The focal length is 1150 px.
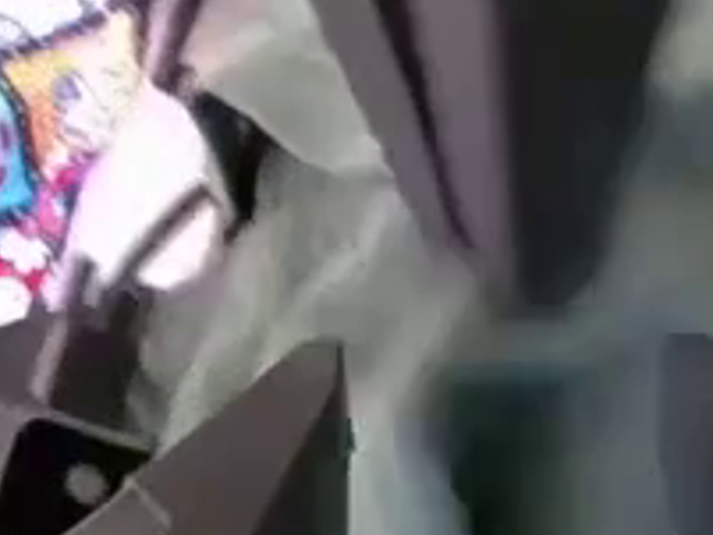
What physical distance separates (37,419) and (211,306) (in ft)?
0.183

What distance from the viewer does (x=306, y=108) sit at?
0.272 metres

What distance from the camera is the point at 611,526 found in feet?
0.637

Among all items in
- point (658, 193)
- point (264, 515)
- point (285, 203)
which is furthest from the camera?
point (285, 203)

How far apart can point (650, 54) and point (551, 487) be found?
0.114 metres

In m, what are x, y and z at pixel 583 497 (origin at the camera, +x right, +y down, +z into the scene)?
(0.039, 0.040, 0.200)

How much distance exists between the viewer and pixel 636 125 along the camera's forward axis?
111mm

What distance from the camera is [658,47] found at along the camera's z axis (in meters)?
0.107

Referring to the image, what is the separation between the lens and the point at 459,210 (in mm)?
123

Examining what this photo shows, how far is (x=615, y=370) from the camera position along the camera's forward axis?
0.205 meters

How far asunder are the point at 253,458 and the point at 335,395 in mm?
13

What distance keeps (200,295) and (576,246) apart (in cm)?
19.3

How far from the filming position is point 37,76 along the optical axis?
224.5cm

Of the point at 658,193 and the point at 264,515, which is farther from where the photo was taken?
the point at 658,193

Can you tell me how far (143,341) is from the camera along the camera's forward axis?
294mm

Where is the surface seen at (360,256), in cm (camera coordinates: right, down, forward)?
(0.1, -0.3, 26.8)

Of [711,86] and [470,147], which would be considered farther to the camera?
[711,86]

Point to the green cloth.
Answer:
(480, 402)
